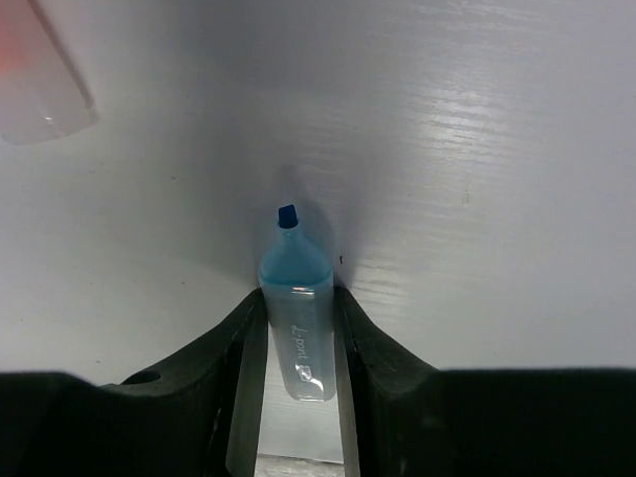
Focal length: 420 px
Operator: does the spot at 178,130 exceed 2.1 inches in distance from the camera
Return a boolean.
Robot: true
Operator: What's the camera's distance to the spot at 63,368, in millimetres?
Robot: 200 millimetres
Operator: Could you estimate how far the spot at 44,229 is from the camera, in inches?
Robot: 5.4 inches
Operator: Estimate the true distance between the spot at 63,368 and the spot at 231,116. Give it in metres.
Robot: 0.169 metres
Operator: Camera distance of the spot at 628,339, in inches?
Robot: 6.5 inches
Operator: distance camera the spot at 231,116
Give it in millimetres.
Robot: 106 millimetres
